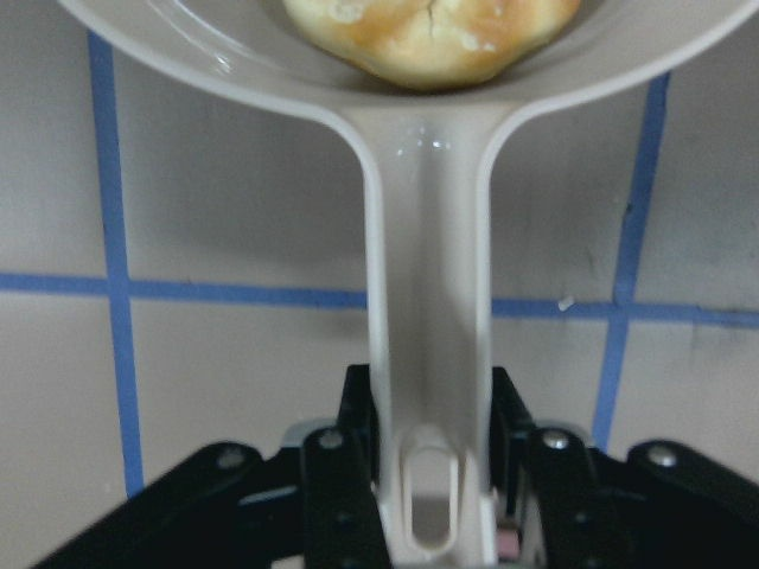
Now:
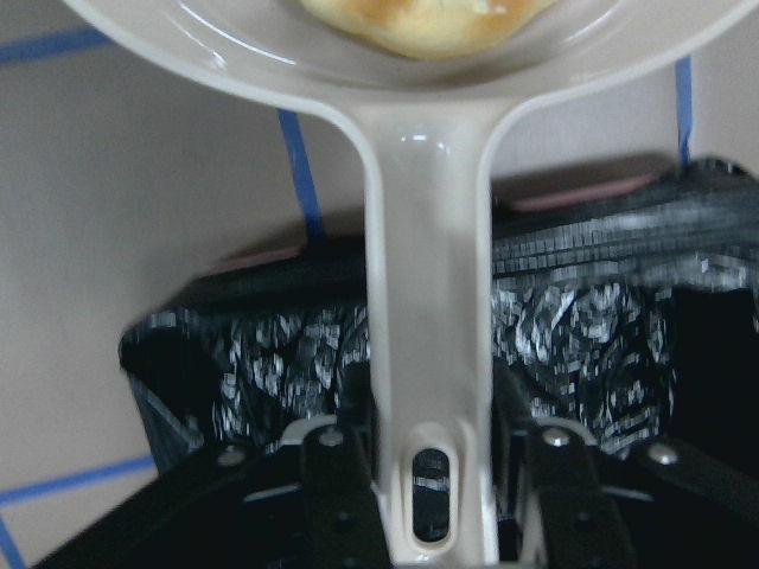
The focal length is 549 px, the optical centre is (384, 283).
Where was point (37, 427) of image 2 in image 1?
out of view
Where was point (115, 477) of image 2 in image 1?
out of view
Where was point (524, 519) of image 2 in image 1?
on the gripper
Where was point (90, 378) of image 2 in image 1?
out of view
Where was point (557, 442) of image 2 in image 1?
on the gripper
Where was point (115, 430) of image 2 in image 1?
out of view
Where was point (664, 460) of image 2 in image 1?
on the gripper
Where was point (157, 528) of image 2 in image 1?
on the gripper
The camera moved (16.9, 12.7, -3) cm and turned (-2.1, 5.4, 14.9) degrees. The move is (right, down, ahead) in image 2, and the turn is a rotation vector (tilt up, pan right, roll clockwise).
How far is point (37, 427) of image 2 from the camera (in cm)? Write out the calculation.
In image 1: out of view, so can't triangulate
Depth ≈ 32.5 cm
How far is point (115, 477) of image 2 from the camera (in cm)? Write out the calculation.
In image 1: out of view, so can't triangulate
Depth ≈ 33.9 cm
